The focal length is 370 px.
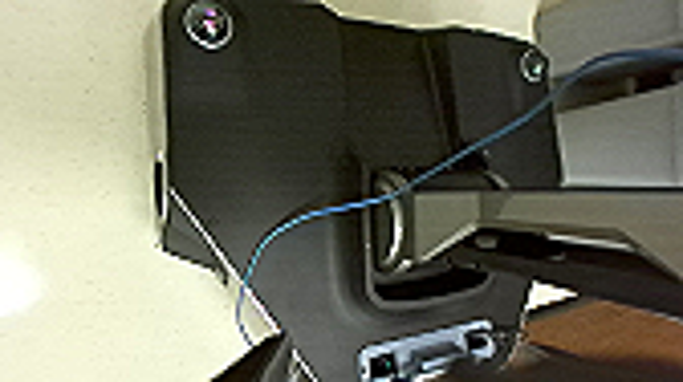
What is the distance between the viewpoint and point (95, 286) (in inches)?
25.21

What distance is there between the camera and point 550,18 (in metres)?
1.037

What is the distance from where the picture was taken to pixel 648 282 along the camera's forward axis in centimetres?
22.8

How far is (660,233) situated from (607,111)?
83.0 centimetres

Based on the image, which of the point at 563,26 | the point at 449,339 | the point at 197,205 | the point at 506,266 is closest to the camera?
the point at 506,266

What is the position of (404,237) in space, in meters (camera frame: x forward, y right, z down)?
(0.407, 0.070, 0.052)

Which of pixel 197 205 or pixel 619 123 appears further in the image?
pixel 619 123

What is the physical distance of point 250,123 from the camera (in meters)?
0.447

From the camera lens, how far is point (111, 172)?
648mm

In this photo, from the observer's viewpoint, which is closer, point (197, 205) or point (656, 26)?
point (197, 205)

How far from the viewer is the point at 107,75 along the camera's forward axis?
645 mm

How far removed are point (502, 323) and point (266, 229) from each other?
0.399 metres

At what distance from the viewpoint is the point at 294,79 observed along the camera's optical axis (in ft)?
1.550

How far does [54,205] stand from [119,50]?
289 millimetres

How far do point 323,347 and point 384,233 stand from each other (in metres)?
0.159

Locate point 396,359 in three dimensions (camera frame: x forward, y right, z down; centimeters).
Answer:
(48.0, 7.2, 22.0)

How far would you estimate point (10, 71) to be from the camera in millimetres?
597

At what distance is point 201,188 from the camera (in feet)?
1.378

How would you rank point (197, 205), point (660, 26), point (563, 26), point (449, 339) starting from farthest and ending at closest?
point (563, 26)
point (660, 26)
point (449, 339)
point (197, 205)

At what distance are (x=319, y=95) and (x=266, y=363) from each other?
0.414 m

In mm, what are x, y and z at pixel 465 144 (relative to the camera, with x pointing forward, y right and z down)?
(572, 192, -73)

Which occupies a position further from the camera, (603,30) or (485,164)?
(603,30)

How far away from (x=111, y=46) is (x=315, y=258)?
21.18 inches
